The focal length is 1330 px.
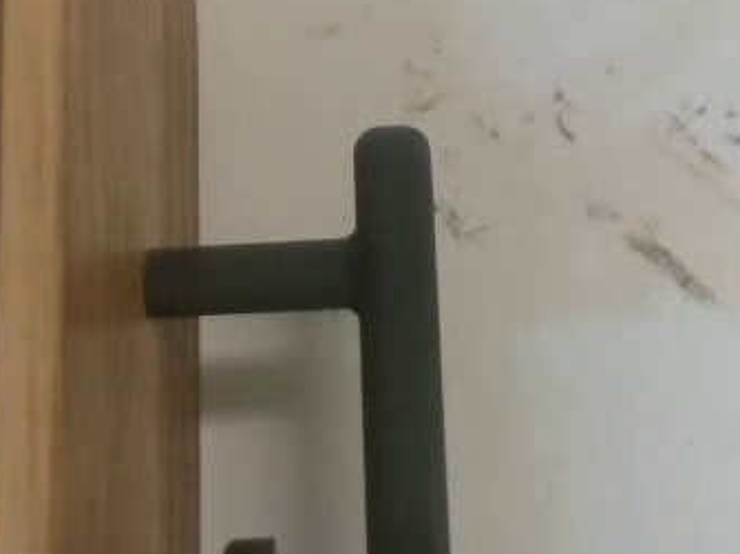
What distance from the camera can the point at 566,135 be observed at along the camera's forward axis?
0.321m

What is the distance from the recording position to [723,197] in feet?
1.031

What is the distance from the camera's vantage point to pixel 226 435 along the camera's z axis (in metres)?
0.308

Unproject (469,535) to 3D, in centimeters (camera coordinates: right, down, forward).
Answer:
(2.2, 5.8, 29.7)

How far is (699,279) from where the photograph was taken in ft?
1.015

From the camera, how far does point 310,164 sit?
32.4 centimetres

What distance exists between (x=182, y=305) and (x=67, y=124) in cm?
5.6

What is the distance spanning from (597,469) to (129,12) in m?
0.141

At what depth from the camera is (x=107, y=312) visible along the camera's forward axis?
224 mm

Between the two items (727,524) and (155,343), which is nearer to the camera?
(155,343)

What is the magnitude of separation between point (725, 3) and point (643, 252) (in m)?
0.065

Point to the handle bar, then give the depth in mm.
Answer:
[403,449], 252 mm

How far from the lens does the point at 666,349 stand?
1.002 feet

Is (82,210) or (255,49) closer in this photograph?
(82,210)

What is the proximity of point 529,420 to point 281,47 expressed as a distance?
11.1cm

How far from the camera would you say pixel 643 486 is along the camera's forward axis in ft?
0.975

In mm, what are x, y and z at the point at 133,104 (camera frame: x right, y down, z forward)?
(-44, -32, 250)

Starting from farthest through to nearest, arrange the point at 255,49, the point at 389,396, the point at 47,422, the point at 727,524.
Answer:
1. the point at 255,49
2. the point at 727,524
3. the point at 389,396
4. the point at 47,422
